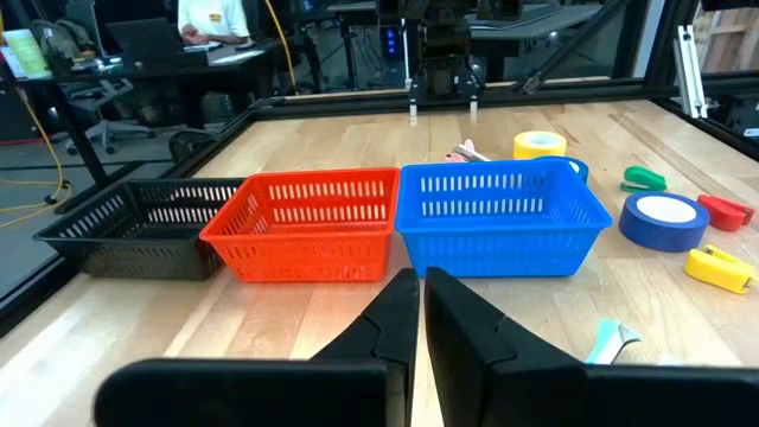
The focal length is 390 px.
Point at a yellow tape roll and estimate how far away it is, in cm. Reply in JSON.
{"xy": [536, 144], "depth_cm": 43.9}
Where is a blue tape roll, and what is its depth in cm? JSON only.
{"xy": [668, 233], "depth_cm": 31.6}
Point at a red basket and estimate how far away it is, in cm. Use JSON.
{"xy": [327, 237], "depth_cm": 28.7}
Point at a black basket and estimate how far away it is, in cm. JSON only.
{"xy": [170, 205], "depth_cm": 41.5}
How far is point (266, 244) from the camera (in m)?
0.30
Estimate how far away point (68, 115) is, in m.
2.46
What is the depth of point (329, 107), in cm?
74.7
